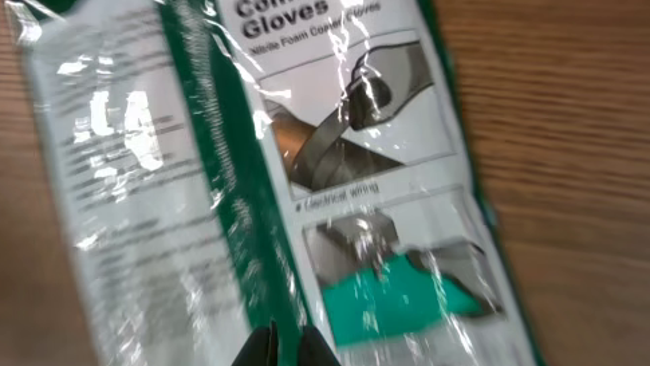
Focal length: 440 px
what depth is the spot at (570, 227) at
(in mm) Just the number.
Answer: 137
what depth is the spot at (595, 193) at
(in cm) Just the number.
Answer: 13.7
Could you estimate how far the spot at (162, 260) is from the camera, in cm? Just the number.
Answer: 14.5
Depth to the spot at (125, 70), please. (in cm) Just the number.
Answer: 14.9
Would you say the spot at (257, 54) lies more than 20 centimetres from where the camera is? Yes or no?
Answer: No.
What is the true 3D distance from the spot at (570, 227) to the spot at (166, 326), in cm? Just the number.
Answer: 13.3
